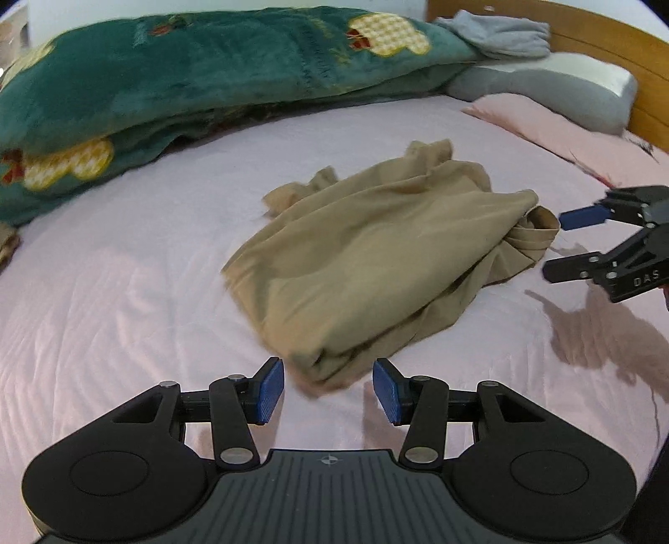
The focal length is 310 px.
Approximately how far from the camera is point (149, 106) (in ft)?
1.378

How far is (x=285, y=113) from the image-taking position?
66.3 cm

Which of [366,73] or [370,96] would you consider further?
[370,96]

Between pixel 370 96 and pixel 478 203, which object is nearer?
pixel 478 203

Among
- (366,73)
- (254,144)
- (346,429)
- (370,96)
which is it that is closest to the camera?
(346,429)

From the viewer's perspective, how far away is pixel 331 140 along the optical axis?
0.503 m

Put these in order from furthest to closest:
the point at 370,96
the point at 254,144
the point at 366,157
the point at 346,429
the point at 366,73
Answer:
the point at 370,96 > the point at 366,73 > the point at 254,144 > the point at 366,157 > the point at 346,429

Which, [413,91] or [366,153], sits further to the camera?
[413,91]

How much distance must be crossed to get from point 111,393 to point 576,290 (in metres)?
0.398

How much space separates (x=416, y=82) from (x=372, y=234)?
2.599ft

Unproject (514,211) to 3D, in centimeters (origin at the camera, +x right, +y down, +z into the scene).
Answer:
(14.9, -6.9, 22.3)

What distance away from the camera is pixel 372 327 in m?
0.180

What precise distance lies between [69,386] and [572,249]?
0.501 meters

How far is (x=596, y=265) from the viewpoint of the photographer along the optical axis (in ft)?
0.536

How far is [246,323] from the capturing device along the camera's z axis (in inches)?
8.87

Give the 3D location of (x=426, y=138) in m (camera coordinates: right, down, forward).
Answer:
(0.173, -0.290, 0.515)

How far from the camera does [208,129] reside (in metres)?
0.569

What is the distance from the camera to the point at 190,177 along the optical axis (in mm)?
436

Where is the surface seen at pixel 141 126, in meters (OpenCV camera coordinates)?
(-0.356, -0.317, 0.453)

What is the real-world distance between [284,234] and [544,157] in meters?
0.573

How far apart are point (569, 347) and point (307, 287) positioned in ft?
0.671

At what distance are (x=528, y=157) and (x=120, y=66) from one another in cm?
78.5

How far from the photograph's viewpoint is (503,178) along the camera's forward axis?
39.4 centimetres
